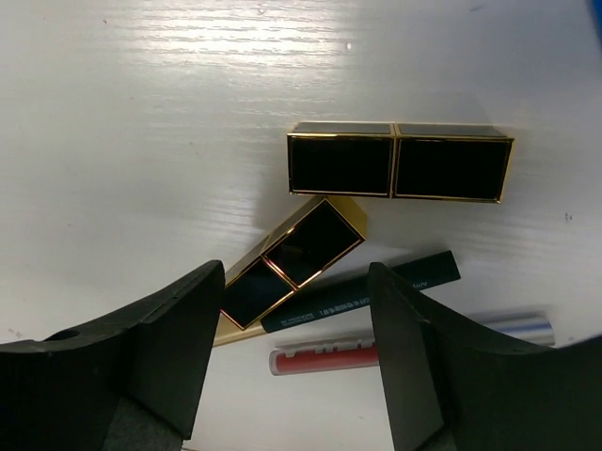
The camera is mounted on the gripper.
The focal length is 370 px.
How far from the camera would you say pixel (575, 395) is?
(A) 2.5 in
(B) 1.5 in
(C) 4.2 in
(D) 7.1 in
B
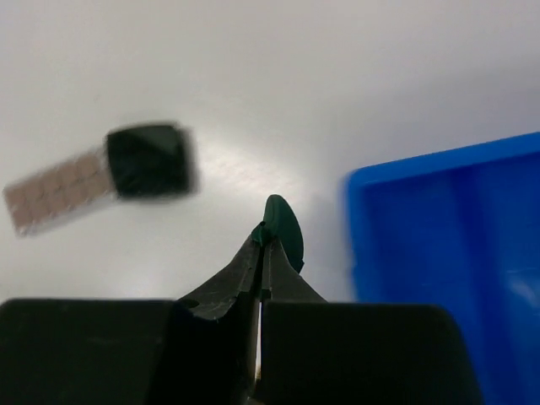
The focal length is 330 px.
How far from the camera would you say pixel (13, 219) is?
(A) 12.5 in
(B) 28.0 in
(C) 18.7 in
A
